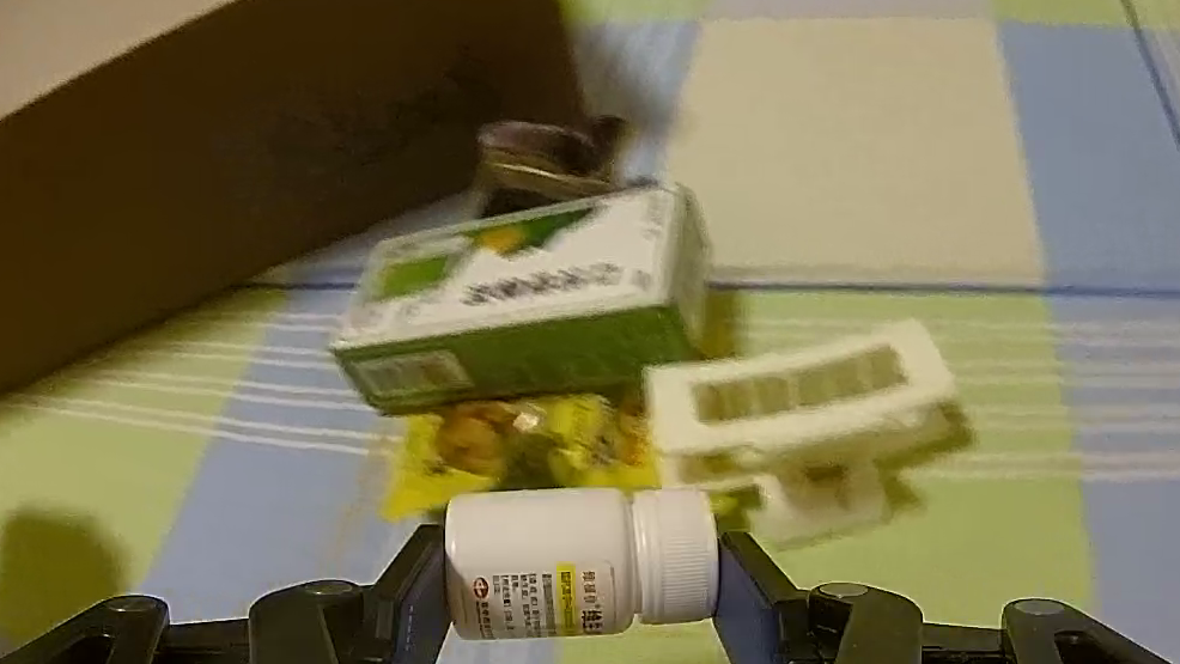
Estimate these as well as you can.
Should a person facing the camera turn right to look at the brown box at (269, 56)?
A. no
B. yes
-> B.
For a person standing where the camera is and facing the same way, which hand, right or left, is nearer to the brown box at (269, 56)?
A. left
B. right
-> A.
